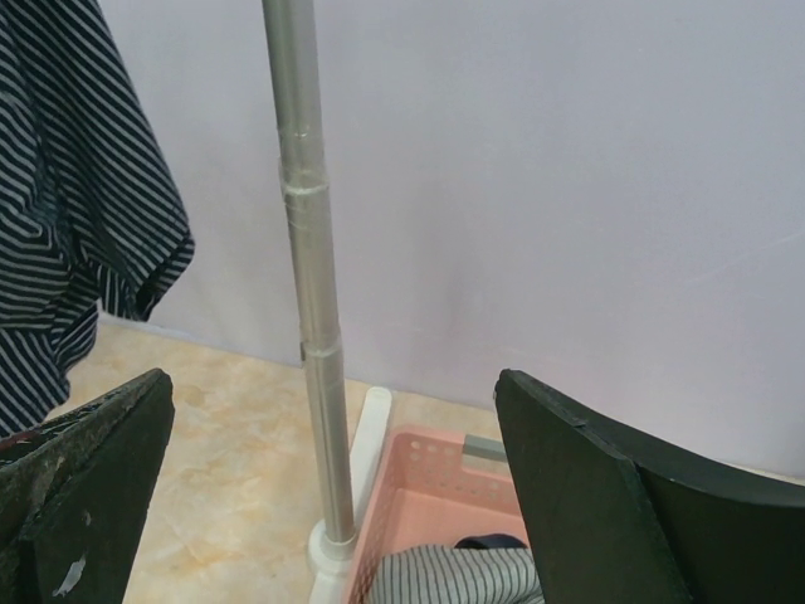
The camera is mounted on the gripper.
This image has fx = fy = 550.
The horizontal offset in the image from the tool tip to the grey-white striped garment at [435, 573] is 59 mm right.
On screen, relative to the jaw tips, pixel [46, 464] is lower.
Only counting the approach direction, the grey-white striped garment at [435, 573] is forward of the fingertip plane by 15 mm.
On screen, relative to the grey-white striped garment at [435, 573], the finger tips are higher.
